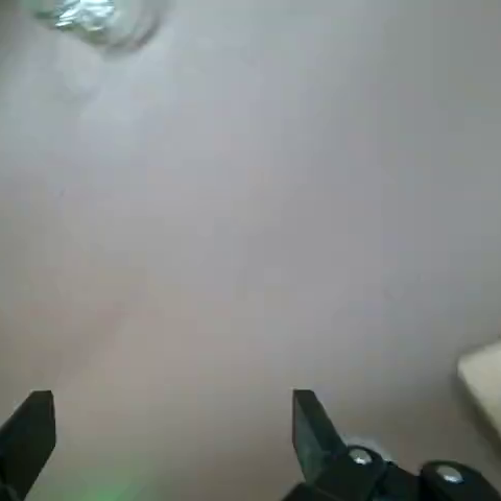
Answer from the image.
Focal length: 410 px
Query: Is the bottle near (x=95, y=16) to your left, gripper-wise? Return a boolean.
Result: true
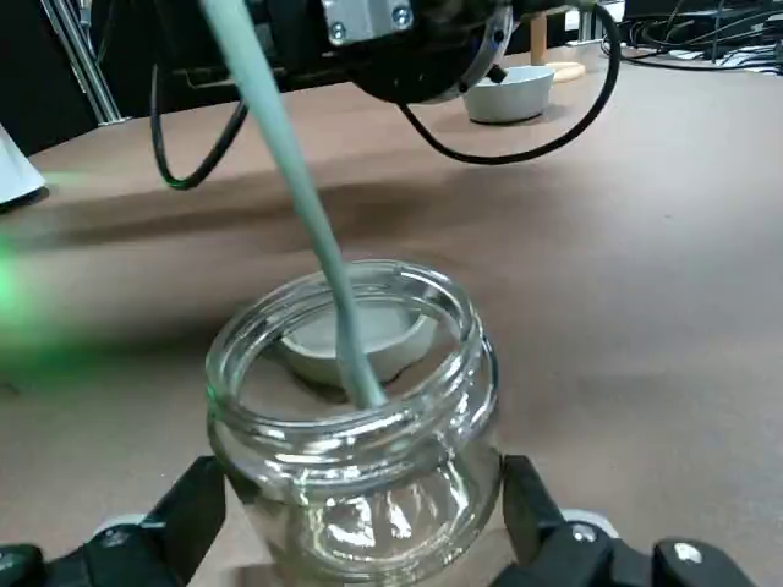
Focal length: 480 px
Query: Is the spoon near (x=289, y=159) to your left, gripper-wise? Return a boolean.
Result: true
